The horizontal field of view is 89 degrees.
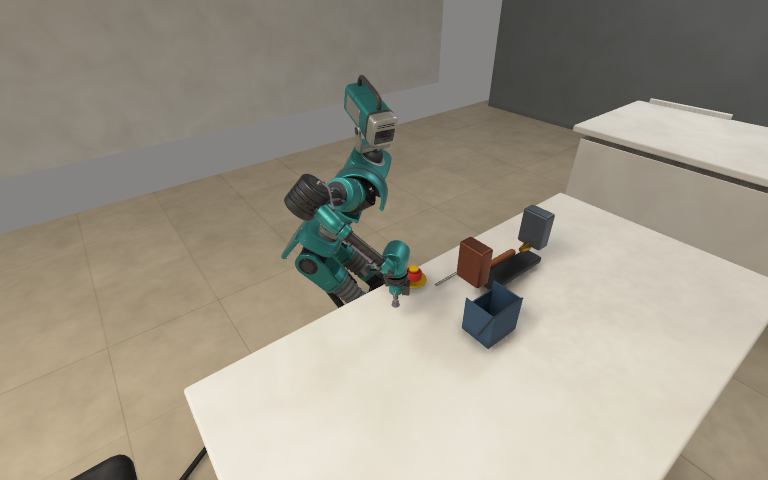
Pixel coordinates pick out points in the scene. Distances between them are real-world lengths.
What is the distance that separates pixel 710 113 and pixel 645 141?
0.820m

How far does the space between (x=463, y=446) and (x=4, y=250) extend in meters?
3.584

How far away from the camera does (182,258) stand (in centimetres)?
276.1

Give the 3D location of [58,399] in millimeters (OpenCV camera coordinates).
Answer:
(-1548, 758, 1867)

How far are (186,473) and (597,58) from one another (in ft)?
16.468

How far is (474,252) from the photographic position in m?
1.114

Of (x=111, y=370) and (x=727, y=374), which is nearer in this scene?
(x=727, y=374)

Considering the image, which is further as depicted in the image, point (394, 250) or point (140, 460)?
point (140, 460)

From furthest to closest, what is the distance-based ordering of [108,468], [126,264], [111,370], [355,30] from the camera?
[355,30], [126,264], [111,370], [108,468]

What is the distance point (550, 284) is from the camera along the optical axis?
1.315 m

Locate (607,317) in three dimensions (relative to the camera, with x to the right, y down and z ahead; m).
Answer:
(0.677, 0.235, 1.190)

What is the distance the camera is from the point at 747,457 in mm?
1604

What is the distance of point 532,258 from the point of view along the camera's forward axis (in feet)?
4.499

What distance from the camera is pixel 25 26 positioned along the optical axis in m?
3.495

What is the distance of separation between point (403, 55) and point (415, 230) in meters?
4.149

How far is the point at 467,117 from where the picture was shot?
17.058 ft

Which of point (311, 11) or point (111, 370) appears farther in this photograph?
point (311, 11)

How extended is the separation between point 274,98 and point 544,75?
3418 millimetres

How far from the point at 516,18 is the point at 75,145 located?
5.192m

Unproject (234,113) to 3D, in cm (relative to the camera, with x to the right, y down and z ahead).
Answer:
(-187.7, -158.8, 492.9)

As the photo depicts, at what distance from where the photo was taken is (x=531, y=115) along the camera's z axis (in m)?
5.123

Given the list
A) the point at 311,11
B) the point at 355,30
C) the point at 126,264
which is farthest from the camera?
the point at 355,30

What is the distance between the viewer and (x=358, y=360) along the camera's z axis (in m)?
1.074
